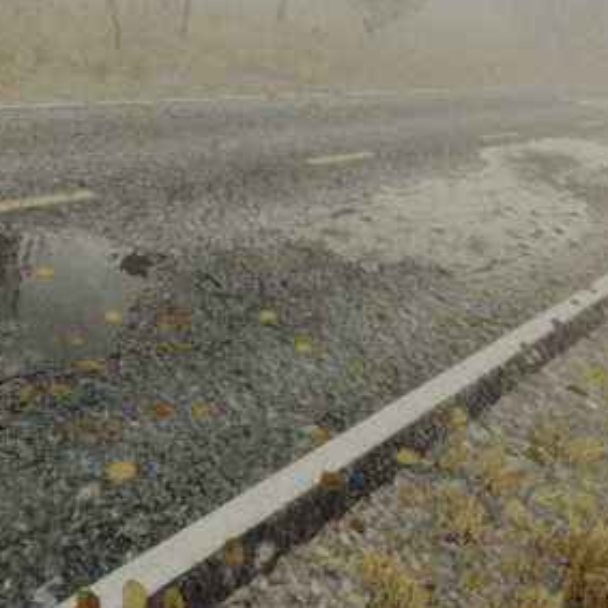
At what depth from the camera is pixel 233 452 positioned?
3.97 meters

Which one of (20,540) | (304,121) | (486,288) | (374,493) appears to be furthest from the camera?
(304,121)

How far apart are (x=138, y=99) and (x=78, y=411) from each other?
8931mm

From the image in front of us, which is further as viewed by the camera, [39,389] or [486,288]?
[486,288]

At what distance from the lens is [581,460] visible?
4.95m

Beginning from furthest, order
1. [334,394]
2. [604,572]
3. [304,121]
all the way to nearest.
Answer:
[304,121], [334,394], [604,572]

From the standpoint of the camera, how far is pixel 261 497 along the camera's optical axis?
3.76m

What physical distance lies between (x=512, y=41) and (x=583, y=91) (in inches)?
696

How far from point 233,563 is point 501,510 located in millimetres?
1776

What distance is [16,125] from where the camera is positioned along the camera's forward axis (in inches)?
320

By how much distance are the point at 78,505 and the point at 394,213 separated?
5488 mm

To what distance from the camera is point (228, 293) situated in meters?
5.44

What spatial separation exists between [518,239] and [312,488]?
205 inches

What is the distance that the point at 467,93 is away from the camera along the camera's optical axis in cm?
1872

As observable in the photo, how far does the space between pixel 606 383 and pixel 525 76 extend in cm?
2390

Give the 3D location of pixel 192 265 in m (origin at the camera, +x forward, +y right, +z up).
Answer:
(5.67, -0.94, 0.33)

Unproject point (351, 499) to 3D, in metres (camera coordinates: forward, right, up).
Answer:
(4.07, 0.22, -1.03)

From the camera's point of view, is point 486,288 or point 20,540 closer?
point 20,540

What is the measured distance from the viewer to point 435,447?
4712 mm

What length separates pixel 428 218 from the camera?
8.16 metres

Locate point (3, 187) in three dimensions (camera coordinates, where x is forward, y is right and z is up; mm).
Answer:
(6137, -2874, 1093)

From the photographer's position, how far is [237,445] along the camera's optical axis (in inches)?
158

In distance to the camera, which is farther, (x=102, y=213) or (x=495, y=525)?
(x=102, y=213)
